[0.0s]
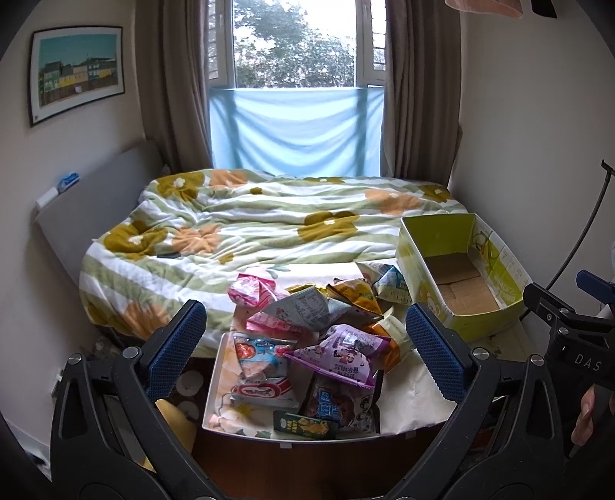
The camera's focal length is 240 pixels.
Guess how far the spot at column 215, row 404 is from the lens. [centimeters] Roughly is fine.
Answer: 36 cm
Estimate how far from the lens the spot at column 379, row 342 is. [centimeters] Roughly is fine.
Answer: 36 cm
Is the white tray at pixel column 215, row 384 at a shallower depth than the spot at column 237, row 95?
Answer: yes
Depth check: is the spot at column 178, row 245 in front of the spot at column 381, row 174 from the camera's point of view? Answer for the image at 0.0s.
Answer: yes
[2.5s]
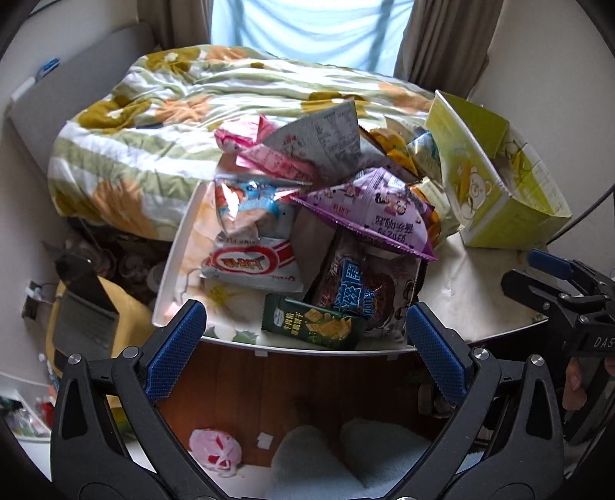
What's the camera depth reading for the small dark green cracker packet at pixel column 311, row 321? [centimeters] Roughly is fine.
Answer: 22 cm
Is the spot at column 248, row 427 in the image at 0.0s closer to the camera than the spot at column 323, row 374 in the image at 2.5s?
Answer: yes
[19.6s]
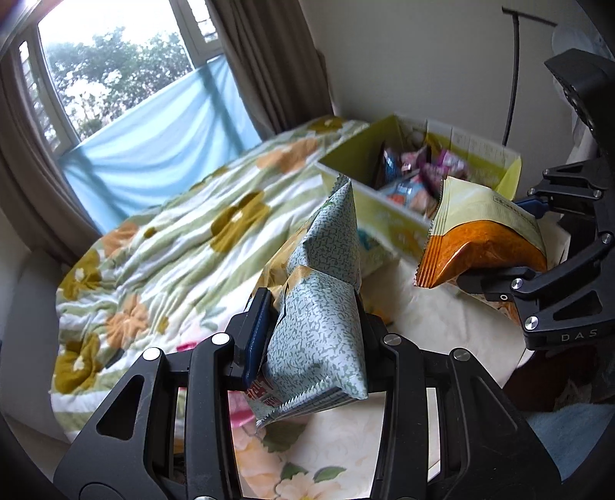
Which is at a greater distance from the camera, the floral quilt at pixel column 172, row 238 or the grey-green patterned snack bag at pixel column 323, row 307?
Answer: the floral quilt
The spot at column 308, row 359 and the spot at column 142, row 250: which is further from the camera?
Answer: the spot at column 142, row 250
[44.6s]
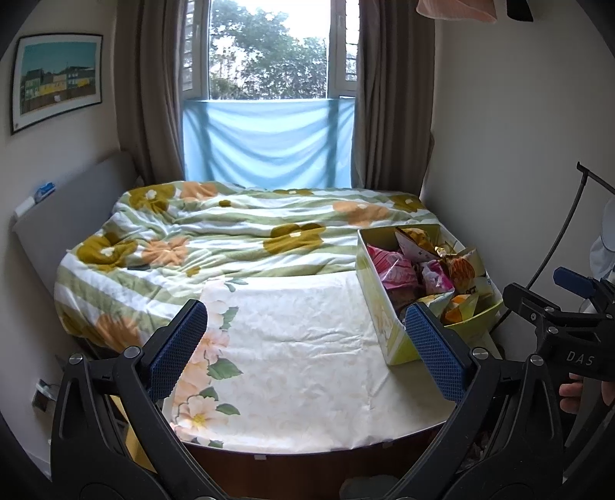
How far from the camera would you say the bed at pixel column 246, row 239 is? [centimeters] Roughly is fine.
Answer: 118 cm
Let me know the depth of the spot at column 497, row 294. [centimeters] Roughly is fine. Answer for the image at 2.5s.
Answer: 31 cm
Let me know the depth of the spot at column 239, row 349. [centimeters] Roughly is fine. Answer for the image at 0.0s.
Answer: 39 cm
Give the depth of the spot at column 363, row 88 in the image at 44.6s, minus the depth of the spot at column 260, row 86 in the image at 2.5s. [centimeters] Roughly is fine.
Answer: 20 cm
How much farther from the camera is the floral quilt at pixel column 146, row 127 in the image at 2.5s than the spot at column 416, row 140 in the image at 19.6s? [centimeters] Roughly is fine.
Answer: 26 cm
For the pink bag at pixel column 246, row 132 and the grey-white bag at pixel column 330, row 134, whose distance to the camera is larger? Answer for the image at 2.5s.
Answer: the pink bag
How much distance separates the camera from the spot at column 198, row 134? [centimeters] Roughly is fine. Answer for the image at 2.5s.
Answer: 79 cm
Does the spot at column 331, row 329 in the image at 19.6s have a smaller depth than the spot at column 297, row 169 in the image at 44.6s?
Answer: yes
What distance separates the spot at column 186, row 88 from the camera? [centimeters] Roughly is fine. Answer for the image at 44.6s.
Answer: 122 cm
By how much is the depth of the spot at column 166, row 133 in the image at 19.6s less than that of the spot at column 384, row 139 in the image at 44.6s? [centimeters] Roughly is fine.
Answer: 25 cm
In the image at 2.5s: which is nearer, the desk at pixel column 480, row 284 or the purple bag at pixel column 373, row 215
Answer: the purple bag
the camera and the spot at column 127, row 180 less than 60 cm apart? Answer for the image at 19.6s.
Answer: no
